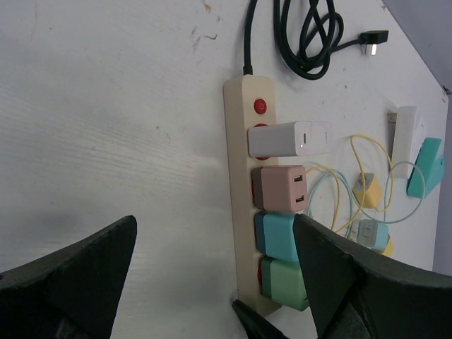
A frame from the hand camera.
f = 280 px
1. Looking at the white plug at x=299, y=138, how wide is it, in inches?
1.0 inches
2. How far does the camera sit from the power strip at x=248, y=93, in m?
0.265 metres
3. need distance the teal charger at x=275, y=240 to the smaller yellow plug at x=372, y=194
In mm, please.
263 millimetres
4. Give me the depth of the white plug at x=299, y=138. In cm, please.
22.2 centimetres
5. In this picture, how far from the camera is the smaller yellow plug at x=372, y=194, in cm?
43.5 centimetres
